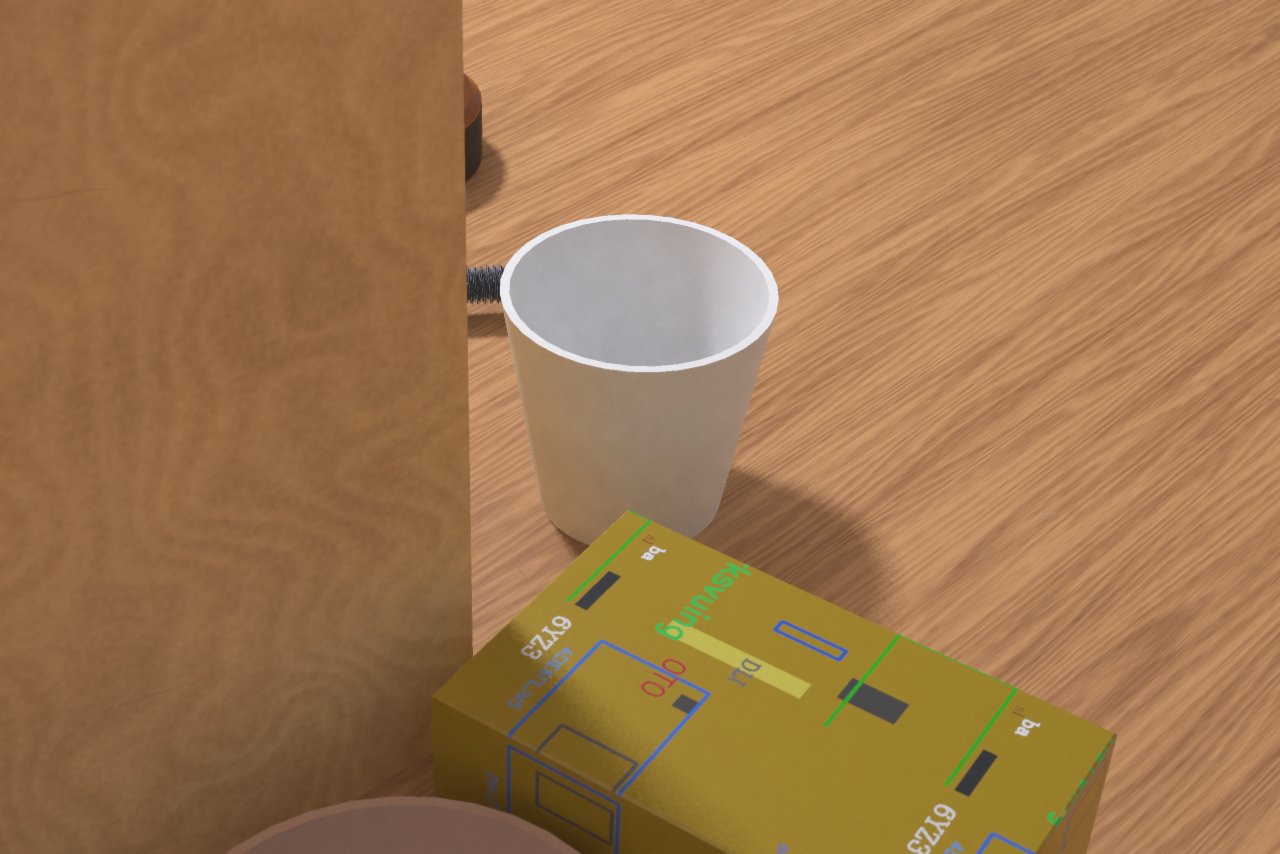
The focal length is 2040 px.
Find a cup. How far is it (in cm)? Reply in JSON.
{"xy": [635, 413], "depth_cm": 64.1}
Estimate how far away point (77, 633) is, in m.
0.494
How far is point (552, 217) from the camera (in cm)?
85.5
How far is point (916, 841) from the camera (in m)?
0.520
